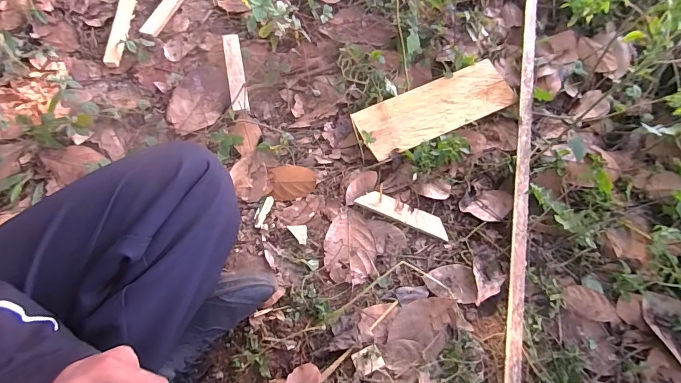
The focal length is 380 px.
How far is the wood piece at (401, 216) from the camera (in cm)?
64.3
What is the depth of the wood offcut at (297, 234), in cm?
62.7
